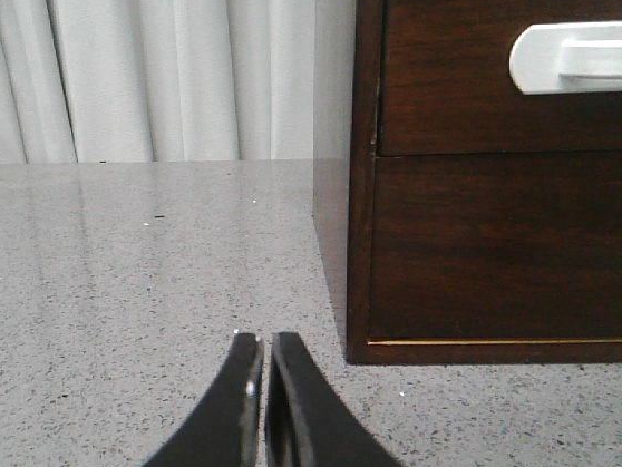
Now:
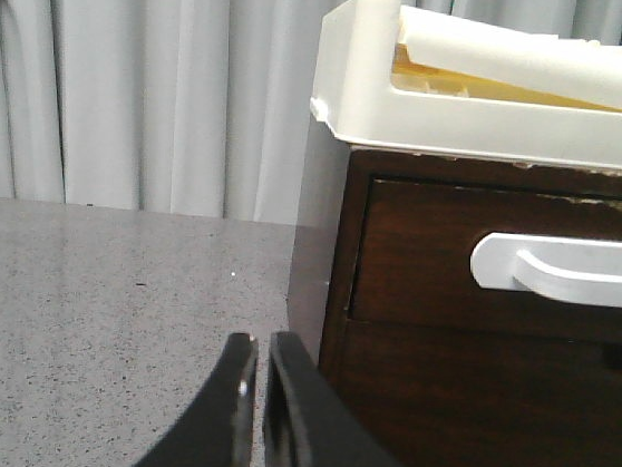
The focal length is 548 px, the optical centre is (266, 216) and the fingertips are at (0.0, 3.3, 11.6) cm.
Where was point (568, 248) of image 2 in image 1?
[620, 30]
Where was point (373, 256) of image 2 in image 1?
[398, 75]
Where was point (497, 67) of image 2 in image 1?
out of view
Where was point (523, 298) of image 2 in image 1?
[574, 102]
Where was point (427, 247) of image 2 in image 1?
[458, 55]
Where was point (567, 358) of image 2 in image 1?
out of view
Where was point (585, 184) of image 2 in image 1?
out of view
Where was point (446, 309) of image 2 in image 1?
[486, 128]
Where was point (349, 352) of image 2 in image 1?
[382, 195]
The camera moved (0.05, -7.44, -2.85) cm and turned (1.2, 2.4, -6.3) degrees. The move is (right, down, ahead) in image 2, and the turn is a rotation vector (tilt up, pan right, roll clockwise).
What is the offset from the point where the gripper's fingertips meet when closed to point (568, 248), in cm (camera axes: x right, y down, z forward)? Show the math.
Same point in image 1: (620, 30)
Lens distortion: small
With the camera's turn undone = (620, 30) rotated by (-1.2, -2.4, 6.3) degrees = (603, 85)
Parallax in y = 85 - 248 = -163 px
Pixels from centre = 85 - 216 = -131 px
Depth = (focal length * move down - pixels from centre * move ahead) / parallax = (548 * (-7.44) - (-131) * (-2.85)) / (-163) = (-4077.12 - 373.35) / (-163) = -4450.47 / (-163) = 27.3 cm
Right of the camera = (x - centre x) * depth / focal length = (568 - 266) * 27.3 / 548 = 15.0 cm
Down from the camera = (y - centre y) * depth / focal length = (248 - 216) * 27.3 / 548 = 1.6 cm
Offset = (right, down, depth) - fingertips = (15.0, 1.6, 27.3) - (0.0, 3.3, 11.6) = (15.0, -1.7, 15.7) cm
If I closed now, would that point be between the fingertips? no
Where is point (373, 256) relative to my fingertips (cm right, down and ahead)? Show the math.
Same point in image 1: (398, 75)
Lens distortion: small
With the camera's turn undone = (398, 75) rotated by (-1.2, -2.4, 6.3) degrees = (387, 102)
Parallax in y = 102 - 256 = -154 px
Pixels from centre = 102 - 216 = -114 px
Depth = (focal length * move down - pixels from centre * move ahead) / parallax = (548 * (-7.44) - (-114) * (-2.85)) / (-154) = (-4077.12 - 324.9) / (-154) = -4402.02 / (-154) = 28.6 cm
Right of the camera = (x - centre x) * depth / focal length = (373 - 266) * 28.6 / 548 = 5.6 cm
Down from the camera = (y - centre y) * depth / focal length = (256 - 216) * 28.6 / 548 = 2.1 cm
Offset = (right, down, depth) - fingertips = (5.6, 2.1, 28.6) - (0.0, 3.3, 11.6) = (5.6, -1.2, 17.0) cm
If I closed now, would that point be between the fingertips? no
